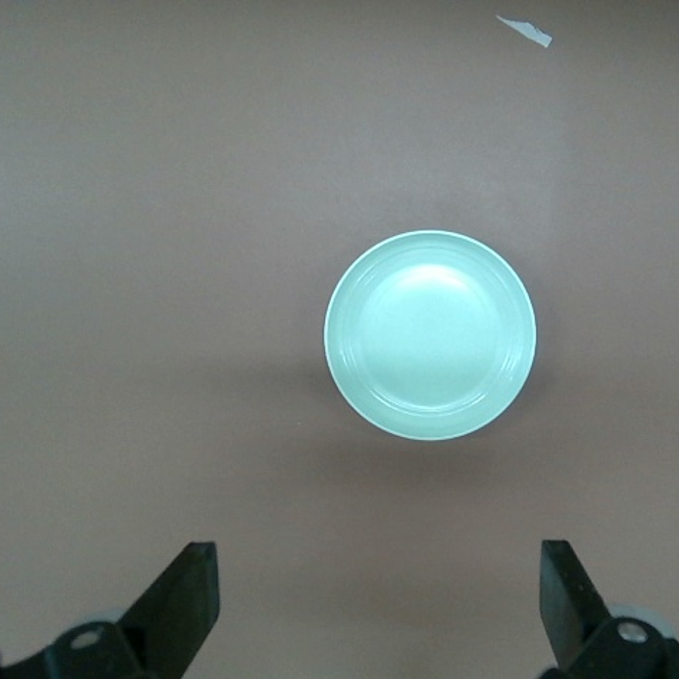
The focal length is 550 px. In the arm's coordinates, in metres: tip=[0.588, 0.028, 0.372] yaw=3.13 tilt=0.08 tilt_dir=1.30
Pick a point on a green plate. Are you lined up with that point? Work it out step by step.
Green plate: pixel (430, 334)
Going straight down, the gripper lands at: (412, 346)
Offset right in the image ≈ 0.018 m
Offset up in the image ≈ 0.011 m
Image right, in the arm's axes = (cos(yaw), sin(yaw)) = (cos(3.13), sin(3.13)) = (-1.000, 0.012)
Image up, in the arm's axes = (-sin(yaw), cos(yaw)) = (-0.012, -1.000)
Move = offset right × image right + offset up × image up = 0.018 × (-1.000, 0.012) + 0.011 × (-0.012, -1.000) = (-0.018, -0.011) m
New position = tip + move = (0.588, 0.028) + (-0.018, -0.011) = (0.570, 0.017) m
Distance to move = √((-0.018)² + (-0.011)²) = 0.021 m
Lined up (within 0.02 m)? 0.021 ≥ 0.02, so no
